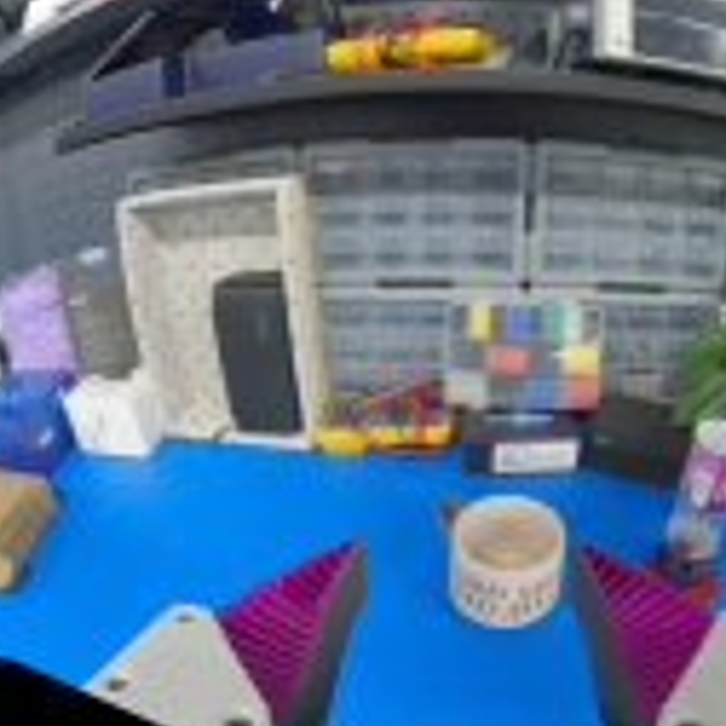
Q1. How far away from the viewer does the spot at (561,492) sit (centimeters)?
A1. The photo places the spot at (561,492) at a depth of 54.0 centimeters.

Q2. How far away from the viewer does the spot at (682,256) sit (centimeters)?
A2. The photo places the spot at (682,256) at a depth of 54.5 centimeters.

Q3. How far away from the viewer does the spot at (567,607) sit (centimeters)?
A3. The photo places the spot at (567,607) at a depth of 39.5 centimeters.

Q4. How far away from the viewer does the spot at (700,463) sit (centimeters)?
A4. The photo places the spot at (700,463) at a depth of 32.2 centimeters.

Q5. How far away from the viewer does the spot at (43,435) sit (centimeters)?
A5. The photo places the spot at (43,435) at a depth of 63.8 centimeters.

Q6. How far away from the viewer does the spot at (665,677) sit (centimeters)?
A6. The photo places the spot at (665,677) at a depth of 6.9 centimeters.

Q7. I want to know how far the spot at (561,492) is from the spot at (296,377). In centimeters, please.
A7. Taking depth into account, the spot at (561,492) and the spot at (296,377) are 35.2 centimeters apart.

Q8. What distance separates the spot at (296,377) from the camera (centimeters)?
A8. The distance between the lens and the spot at (296,377) is 63.5 centimeters.

